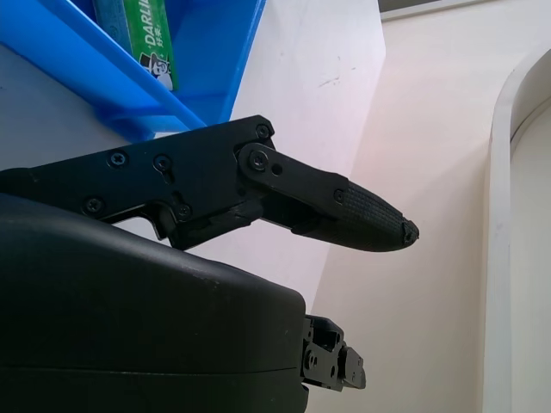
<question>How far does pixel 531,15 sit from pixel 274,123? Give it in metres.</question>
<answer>Approximately 0.880 m.</answer>
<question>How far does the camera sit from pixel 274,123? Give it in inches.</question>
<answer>Approximately 15.4 in.</answer>
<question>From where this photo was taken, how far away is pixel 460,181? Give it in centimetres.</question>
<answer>Approximately 69.2 cm.</answer>
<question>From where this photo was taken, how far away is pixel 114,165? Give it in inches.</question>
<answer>Approximately 3.1 in.</answer>
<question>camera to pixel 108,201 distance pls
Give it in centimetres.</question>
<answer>Approximately 7.7 cm.</answer>
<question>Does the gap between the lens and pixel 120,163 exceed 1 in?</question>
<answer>Yes.</answer>
